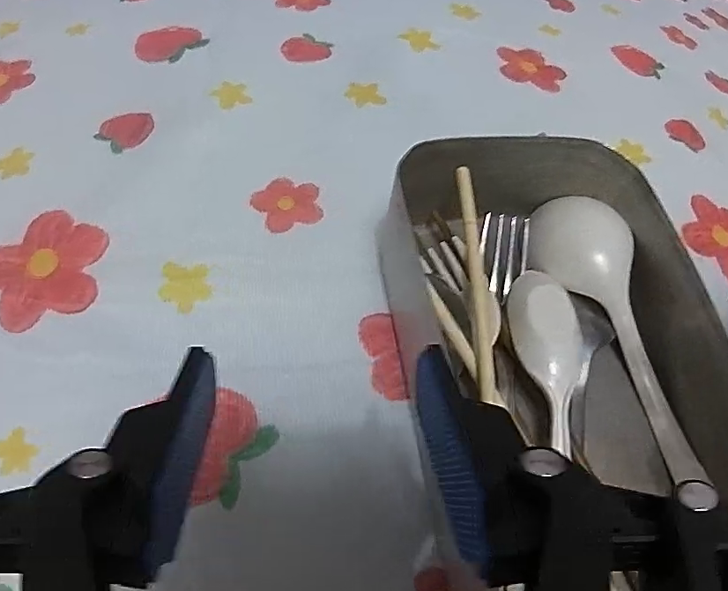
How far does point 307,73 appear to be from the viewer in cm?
32.5

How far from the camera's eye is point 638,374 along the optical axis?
22.7 centimetres

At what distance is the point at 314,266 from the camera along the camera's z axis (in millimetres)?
245

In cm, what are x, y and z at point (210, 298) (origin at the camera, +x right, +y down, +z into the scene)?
(-6.6, 0.2, 22.9)

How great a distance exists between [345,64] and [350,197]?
0.396 ft

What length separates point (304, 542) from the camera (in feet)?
0.59

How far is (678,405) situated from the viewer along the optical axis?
21.4 cm

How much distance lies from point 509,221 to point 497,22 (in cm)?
22.7

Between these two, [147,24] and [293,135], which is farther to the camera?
[147,24]

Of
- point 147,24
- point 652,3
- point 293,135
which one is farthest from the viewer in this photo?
point 652,3

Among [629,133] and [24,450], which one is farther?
[629,133]

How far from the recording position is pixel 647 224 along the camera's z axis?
0.743ft

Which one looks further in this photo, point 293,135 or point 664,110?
point 664,110

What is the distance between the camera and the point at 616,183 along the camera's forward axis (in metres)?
0.24

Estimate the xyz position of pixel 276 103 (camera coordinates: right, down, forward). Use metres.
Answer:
(-0.051, -0.114, 0.304)

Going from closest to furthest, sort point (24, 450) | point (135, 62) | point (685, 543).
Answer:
point (685, 543) < point (24, 450) < point (135, 62)

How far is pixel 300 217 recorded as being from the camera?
0.26 metres

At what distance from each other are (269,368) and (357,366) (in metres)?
0.04

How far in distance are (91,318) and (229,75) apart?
18.6cm

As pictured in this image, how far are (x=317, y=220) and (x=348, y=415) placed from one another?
0.10 m

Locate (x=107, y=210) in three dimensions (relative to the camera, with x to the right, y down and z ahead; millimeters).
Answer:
(-128, -41, 248)

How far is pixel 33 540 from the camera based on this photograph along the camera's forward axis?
0.06 metres

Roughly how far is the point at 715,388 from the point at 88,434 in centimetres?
25.2
